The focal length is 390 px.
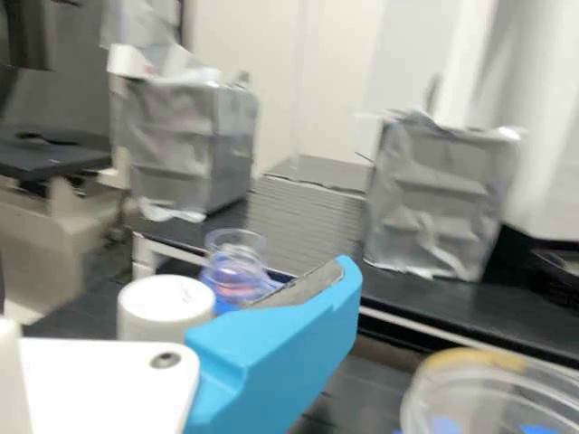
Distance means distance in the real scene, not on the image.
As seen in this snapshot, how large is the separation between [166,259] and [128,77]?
0.514ft

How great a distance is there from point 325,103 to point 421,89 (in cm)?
70.1

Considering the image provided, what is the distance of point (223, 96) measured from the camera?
34.5 centimetres

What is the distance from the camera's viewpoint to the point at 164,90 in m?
0.34

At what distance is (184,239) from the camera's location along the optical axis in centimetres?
31.1

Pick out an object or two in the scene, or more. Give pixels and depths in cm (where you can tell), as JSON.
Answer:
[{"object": "open-mouthed bottle", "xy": [236, 262], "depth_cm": 21.9}, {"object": "white lid", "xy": [167, 303]}]

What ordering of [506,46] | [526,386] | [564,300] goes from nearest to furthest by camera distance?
[526,386]
[564,300]
[506,46]

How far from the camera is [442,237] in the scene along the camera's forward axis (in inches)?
11.91

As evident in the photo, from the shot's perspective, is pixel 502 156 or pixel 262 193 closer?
pixel 502 156

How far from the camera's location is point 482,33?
0.27m

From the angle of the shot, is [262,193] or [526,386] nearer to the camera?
[526,386]

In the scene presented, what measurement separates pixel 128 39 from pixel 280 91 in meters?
0.84

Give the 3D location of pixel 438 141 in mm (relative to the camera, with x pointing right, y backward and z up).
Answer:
(103, -282, 54)

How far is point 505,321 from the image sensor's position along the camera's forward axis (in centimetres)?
25.7

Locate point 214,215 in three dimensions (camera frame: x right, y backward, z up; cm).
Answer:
(-7.5, -37.6, 0.1)

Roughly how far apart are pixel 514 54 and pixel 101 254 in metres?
0.45

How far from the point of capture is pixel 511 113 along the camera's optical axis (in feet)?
1.07

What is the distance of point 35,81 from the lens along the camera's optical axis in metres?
1.12
